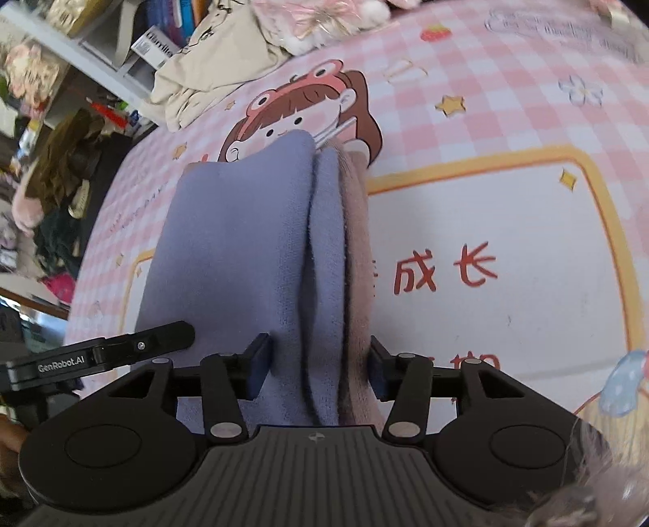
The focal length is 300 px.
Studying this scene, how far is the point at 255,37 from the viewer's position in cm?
34.2

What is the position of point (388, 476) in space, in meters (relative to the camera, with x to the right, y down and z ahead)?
(0.013, 0.036, 0.043)

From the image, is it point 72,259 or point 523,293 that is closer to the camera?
point 523,293

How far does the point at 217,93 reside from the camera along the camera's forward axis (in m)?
0.417

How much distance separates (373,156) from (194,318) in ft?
0.571

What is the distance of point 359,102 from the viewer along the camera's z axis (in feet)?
0.830

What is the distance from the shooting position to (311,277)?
137 millimetres

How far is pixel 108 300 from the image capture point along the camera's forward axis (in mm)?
392

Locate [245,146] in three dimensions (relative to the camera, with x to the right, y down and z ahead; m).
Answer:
(-0.078, -0.142, 0.322)

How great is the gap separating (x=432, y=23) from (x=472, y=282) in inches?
12.51

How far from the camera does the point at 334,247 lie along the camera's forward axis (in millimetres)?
134

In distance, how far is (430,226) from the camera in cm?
17.9

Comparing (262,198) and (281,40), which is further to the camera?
(281,40)

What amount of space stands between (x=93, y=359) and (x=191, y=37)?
557 millimetres

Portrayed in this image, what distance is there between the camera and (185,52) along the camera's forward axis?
0.415 m

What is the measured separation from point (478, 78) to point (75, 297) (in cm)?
77.3
